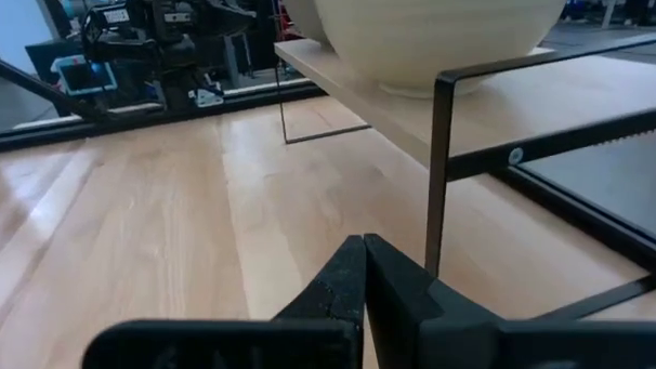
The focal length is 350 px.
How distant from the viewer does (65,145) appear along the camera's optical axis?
2.073ft

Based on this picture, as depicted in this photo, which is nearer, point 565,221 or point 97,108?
point 565,221

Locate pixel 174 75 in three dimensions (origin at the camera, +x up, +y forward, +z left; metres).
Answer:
(0.208, 0.666, 0.292)

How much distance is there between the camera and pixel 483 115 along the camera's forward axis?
0.599ft

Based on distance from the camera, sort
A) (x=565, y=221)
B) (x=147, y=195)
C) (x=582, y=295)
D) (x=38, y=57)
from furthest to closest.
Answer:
(x=38, y=57) → (x=147, y=195) → (x=565, y=221) → (x=582, y=295)

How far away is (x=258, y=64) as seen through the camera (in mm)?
3588

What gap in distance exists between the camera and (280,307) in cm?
27.0

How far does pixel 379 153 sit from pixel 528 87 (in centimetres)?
29.0

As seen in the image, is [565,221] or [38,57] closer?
[565,221]

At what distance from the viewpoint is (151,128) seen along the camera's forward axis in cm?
68.0

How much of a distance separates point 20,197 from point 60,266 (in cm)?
21.3

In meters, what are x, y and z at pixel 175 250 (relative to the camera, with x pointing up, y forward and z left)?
(-0.065, 0.340, 0.149)

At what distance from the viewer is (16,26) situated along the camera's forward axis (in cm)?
205.8

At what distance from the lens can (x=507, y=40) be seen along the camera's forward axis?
16.9 centimetres

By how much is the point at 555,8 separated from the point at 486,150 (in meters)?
0.086

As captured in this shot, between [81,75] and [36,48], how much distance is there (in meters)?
0.246

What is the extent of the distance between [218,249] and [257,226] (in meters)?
0.047

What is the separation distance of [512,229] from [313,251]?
190mm

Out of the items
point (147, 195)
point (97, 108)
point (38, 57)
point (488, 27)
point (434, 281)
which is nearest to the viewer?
point (434, 281)

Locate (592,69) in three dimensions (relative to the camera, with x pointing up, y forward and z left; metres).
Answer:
(0.077, 0.235, -0.177)

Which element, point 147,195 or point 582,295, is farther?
point 147,195

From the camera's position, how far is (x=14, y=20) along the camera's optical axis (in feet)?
6.711

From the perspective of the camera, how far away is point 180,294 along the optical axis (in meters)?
0.290
